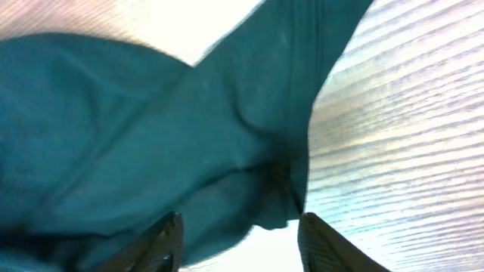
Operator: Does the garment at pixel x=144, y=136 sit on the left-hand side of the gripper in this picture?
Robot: Yes.
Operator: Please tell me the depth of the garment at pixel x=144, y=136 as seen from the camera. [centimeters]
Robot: 23.0 centimetres from the camera.
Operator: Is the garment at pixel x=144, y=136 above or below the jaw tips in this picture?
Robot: In the picture, the garment at pixel x=144, y=136 is above the jaw tips.
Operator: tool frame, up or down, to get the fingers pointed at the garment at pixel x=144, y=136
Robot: It's down in the gripper's frame.
